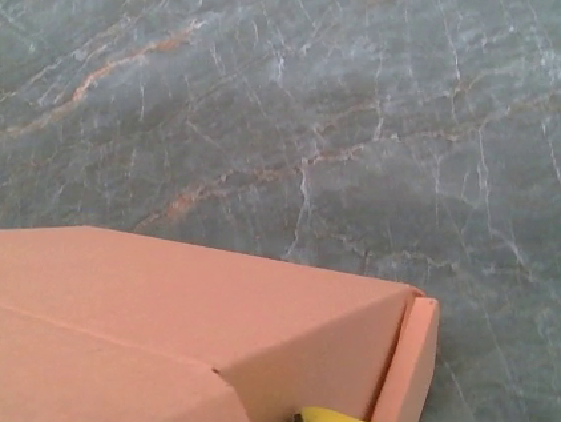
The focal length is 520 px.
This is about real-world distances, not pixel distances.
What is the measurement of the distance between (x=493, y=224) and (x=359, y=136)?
0.065 m

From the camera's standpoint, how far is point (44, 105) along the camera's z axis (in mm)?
311

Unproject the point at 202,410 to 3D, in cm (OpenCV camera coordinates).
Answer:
(-0.9, 2.3, 5.9)

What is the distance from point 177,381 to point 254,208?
0.548ft

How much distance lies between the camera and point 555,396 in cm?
16.1

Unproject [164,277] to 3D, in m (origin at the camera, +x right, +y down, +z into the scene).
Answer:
(-0.028, 0.016, 0.122)

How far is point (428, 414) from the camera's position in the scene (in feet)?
0.565

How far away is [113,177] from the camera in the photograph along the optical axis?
26.8 centimetres

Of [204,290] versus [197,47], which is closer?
[204,290]

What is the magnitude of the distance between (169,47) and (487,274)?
202mm

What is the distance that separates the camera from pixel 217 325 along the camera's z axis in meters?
0.086

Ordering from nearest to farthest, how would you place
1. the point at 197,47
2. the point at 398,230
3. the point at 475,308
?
the point at 475,308
the point at 398,230
the point at 197,47

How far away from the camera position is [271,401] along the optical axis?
0.260 feet

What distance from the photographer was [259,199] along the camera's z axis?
0.749ft

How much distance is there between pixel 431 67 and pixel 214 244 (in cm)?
11.8

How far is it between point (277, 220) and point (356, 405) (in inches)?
4.56

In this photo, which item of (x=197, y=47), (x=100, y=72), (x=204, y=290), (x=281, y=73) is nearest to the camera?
(x=204, y=290)

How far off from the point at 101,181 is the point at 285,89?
4.21 inches

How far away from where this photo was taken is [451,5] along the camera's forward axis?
0.227 meters

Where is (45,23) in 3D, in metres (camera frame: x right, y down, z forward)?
(-0.156, -0.124, 0.342)

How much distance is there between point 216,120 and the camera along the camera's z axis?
25.4cm

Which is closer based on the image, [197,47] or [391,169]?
[391,169]

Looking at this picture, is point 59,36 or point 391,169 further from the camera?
point 59,36
